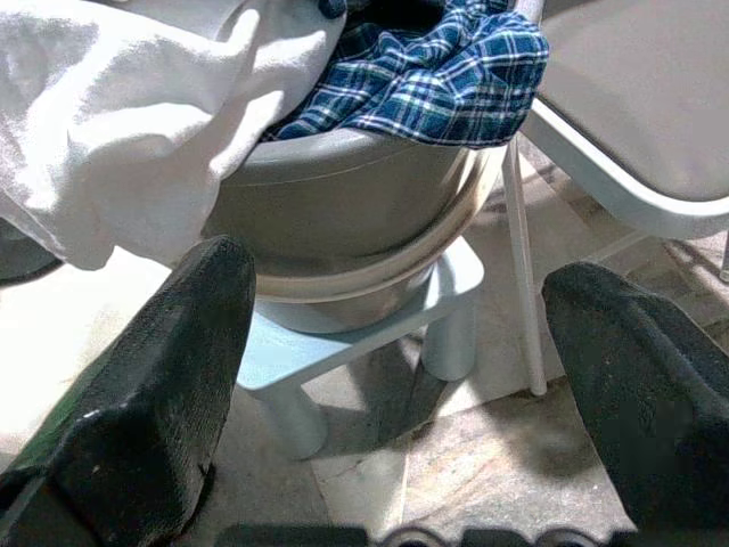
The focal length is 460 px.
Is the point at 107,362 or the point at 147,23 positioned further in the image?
the point at 147,23

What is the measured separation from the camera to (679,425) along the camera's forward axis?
0.204 feet

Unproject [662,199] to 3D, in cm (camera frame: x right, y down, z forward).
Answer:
(25.5, -6.0, 39.2)

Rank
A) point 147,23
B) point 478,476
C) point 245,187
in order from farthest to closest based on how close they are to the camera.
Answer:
point 478,476
point 245,187
point 147,23

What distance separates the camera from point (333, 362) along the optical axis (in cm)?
49.1

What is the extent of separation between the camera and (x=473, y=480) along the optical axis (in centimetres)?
66.9

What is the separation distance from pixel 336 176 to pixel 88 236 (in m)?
0.11

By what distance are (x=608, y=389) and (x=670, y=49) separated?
0.56 metres

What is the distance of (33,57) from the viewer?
0.15 m

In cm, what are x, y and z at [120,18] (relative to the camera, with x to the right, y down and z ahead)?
(-8.4, -8.6, 15.7)

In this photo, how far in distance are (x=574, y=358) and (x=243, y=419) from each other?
72.3 centimetres

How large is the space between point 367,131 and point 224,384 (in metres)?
0.14

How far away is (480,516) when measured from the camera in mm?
644

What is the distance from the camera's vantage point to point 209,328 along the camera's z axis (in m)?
0.07

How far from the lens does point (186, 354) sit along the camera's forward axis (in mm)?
65

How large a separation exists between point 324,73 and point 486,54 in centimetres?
7.9

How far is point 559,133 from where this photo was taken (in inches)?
17.71

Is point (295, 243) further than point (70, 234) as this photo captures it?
Yes

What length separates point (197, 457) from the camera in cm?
7.1

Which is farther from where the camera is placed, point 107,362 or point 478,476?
point 478,476

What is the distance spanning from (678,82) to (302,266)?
1.436 feet

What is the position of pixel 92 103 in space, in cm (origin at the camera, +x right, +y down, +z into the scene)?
(-9.5, -5.8, 16.0)

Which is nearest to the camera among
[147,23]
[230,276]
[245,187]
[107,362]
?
[107,362]
